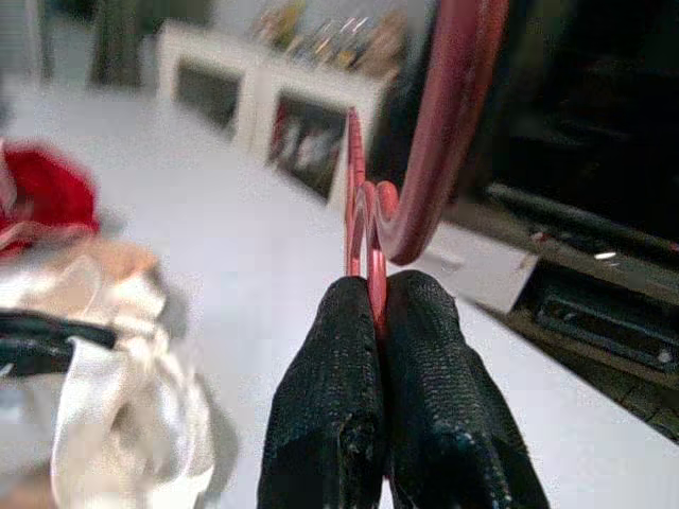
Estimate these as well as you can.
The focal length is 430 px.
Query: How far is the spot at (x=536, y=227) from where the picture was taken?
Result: 45.8 in
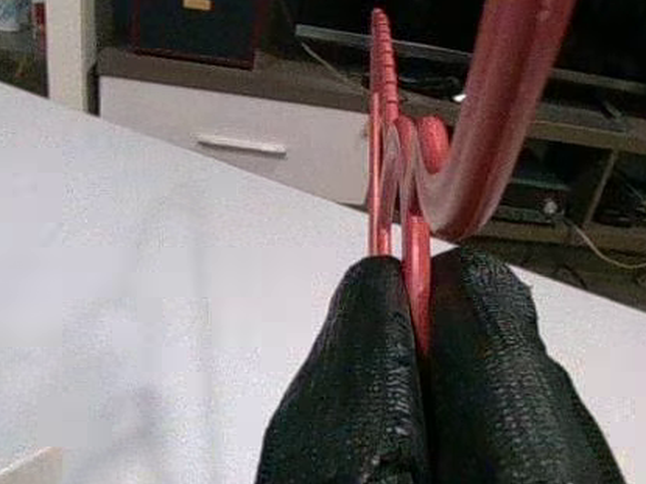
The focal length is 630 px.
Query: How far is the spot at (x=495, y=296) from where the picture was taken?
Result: 3.0 in
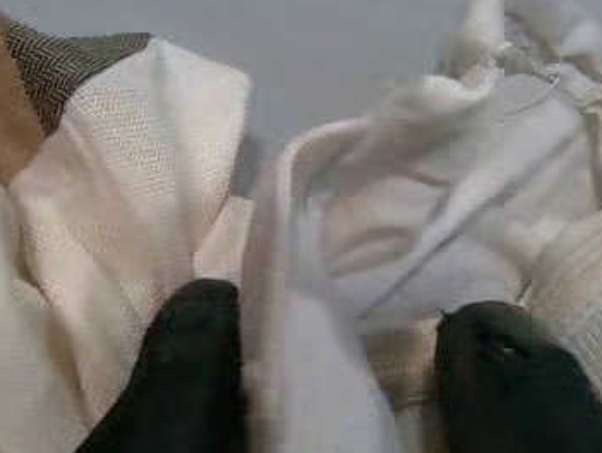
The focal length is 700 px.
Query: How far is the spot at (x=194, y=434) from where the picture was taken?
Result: 2.4 in
